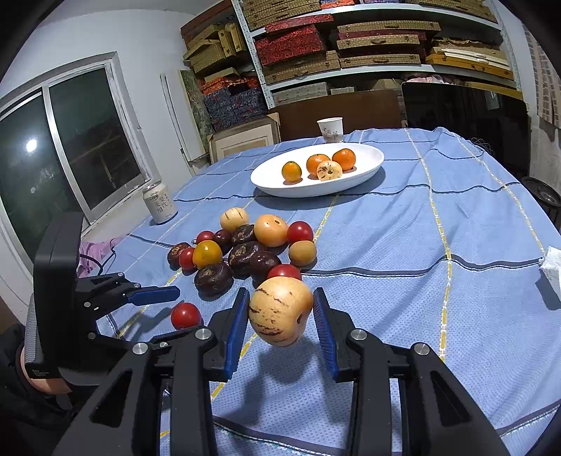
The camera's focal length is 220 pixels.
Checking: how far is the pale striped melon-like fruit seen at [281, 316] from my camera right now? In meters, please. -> 0.102 meters.
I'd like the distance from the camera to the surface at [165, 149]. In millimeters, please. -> 1340 millimeters.
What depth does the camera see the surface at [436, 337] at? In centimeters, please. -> 11.5 centimeters.
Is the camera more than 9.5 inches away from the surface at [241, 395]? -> No.
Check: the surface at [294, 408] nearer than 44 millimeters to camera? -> No.
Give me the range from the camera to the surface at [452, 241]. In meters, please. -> 0.174 meters.
